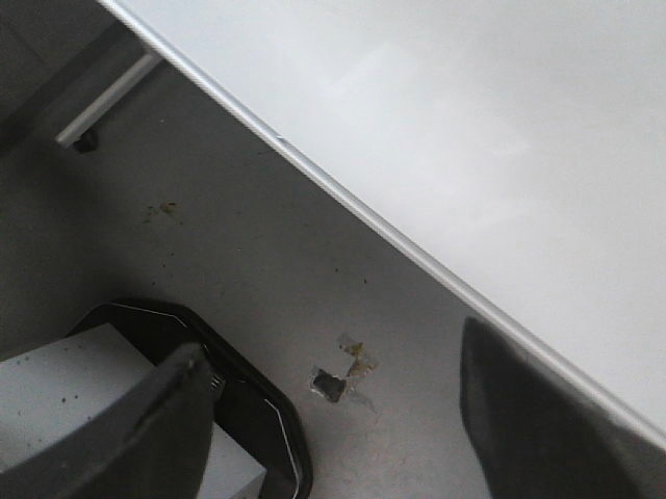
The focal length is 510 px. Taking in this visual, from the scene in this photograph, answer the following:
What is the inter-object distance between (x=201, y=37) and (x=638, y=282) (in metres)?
0.393

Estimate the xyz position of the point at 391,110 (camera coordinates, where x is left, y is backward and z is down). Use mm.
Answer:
(-45, -371, -92)

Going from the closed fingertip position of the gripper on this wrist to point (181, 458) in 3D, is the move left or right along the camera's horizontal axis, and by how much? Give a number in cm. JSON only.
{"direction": "left", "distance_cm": 3.0}

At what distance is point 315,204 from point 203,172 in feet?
0.865

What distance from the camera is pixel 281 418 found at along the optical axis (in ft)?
3.059

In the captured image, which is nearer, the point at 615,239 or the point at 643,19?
the point at 643,19

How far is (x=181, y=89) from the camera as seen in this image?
3.921ft

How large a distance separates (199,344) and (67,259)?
1.240 feet

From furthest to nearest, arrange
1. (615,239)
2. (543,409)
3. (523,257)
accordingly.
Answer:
1. (523,257)
2. (615,239)
3. (543,409)

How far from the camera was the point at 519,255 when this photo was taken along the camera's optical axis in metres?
0.371

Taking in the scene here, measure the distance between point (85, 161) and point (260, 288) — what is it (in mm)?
493

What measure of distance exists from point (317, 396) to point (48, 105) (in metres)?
0.877

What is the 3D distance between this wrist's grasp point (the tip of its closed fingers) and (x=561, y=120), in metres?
0.251

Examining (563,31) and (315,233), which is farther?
(315,233)

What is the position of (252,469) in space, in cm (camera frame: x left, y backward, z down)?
(12.1, -80.3, 36.1)

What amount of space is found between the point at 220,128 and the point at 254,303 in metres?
0.409

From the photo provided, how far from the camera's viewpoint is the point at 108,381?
737 millimetres

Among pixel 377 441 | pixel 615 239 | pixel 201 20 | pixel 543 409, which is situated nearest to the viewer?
pixel 543 409

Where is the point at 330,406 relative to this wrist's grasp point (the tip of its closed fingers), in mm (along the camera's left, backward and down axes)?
(2, -903, 304)

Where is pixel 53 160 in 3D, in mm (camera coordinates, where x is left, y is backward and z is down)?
(619, -1157, -172)

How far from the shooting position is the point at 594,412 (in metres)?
0.079

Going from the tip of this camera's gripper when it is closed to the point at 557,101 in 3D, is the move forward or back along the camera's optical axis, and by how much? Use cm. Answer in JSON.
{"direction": "forward", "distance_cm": 18.3}

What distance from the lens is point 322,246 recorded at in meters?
1.098

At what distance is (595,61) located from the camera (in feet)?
0.912

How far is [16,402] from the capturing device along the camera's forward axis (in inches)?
23.21

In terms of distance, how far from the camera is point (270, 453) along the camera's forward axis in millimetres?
882

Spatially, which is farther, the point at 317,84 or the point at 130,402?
the point at 317,84
